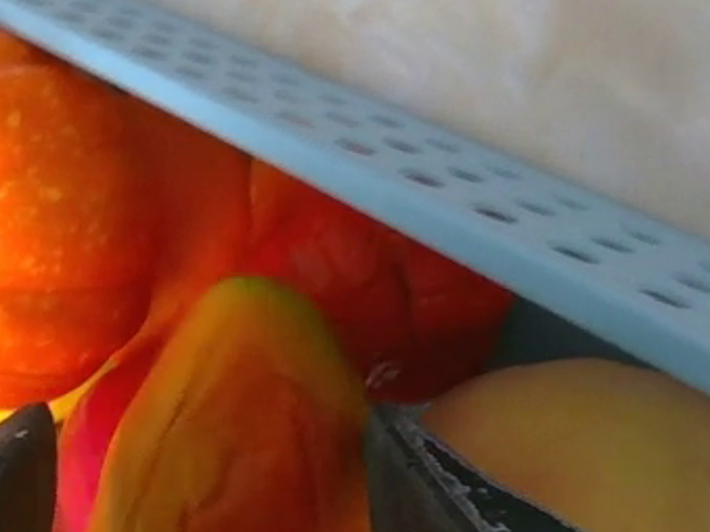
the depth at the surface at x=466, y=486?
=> 106 millimeters
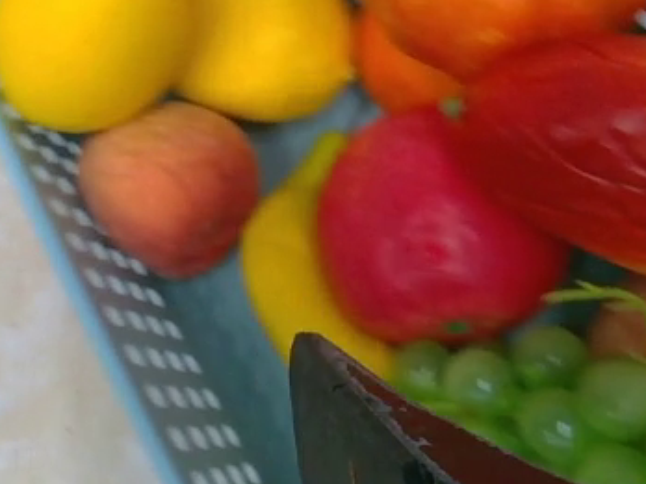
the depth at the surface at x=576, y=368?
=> 229 millimeters
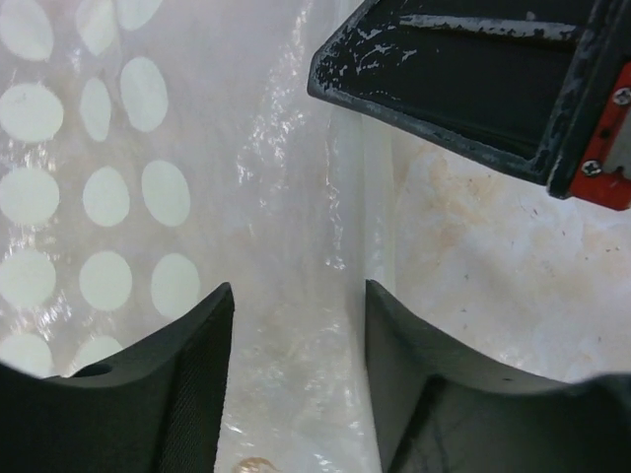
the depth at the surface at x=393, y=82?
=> 105 millimeters
